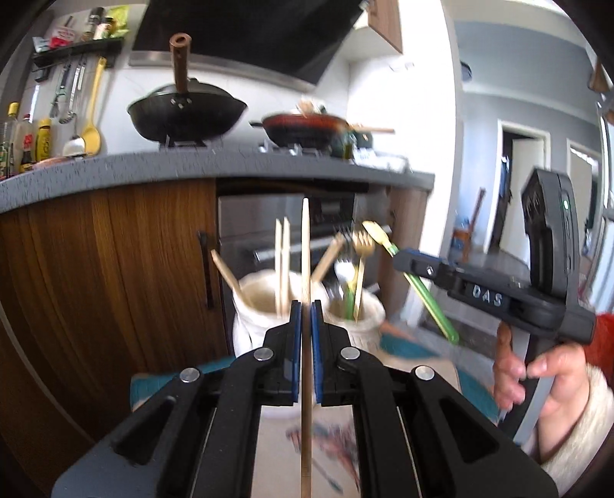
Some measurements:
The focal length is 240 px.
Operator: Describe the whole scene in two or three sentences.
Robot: This is a kitchen with dark wood cabinets, a grey countertop and cookware on the stove. In front, white containers hold wooden sticks and cutlery, and a black gripper holds an upright wooden stick. At the right, a hand holds another black device with a green and yellow utensil at its tip.
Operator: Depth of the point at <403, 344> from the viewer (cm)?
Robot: 35.4
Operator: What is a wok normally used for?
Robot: It is normally used for stir-frying food.
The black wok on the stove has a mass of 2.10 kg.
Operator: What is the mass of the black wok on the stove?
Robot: 2.10 kg
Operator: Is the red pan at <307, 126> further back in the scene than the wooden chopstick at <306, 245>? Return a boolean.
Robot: true
